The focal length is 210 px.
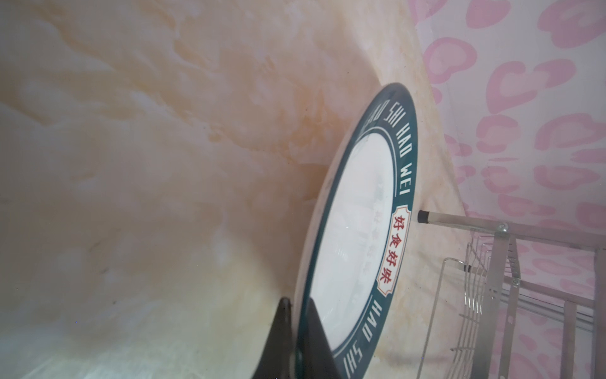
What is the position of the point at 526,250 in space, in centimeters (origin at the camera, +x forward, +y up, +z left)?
(49.6, -13.3, -54.4)

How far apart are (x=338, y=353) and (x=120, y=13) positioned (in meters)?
0.21

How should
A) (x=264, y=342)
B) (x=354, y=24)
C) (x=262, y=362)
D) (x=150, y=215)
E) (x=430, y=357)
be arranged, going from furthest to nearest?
1. (x=430, y=357)
2. (x=354, y=24)
3. (x=264, y=342)
4. (x=150, y=215)
5. (x=262, y=362)

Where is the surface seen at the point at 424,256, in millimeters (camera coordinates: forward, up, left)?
(312, -93, -191)

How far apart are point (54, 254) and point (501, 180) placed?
1.819 ft

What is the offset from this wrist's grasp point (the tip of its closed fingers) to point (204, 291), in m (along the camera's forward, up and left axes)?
(0.016, 0.001, 0.046)

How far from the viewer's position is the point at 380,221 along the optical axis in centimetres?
19.4

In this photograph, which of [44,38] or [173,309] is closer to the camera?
[44,38]

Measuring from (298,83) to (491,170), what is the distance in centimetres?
42.3

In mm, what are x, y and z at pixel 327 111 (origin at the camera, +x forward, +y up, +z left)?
(158, 54, -24)

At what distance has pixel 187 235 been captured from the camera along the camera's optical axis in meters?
0.10

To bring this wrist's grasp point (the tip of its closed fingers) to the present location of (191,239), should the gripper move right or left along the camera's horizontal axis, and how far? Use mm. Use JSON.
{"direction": "left", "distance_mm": 50}

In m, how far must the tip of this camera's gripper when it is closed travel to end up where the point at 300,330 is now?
0.02

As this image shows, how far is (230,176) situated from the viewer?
11.4 centimetres

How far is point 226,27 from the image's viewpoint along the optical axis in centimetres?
10.8

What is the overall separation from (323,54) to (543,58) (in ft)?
0.91

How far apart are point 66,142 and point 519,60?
1.331 ft

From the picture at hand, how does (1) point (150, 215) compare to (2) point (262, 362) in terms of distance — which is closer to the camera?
(2) point (262, 362)

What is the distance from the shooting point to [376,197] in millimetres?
182

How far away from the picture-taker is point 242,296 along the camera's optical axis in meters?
0.12

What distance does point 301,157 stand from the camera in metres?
0.14

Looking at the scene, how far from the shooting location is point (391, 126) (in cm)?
15.9

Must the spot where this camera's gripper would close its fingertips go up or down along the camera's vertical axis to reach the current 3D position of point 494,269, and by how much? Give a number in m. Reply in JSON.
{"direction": "down", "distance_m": 0.026}

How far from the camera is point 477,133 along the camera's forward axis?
33.9cm

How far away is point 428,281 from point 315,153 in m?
0.31

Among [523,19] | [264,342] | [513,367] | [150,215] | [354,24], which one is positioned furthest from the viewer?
[513,367]

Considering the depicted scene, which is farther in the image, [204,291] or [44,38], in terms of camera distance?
[204,291]
